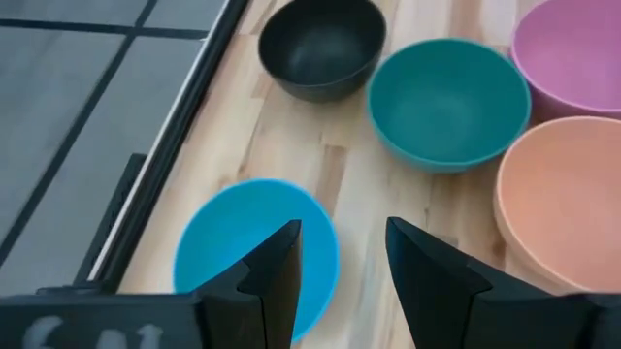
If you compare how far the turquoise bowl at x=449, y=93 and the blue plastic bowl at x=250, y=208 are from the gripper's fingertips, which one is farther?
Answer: the turquoise bowl
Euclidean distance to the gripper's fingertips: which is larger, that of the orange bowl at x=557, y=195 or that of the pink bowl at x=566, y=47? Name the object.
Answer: the pink bowl
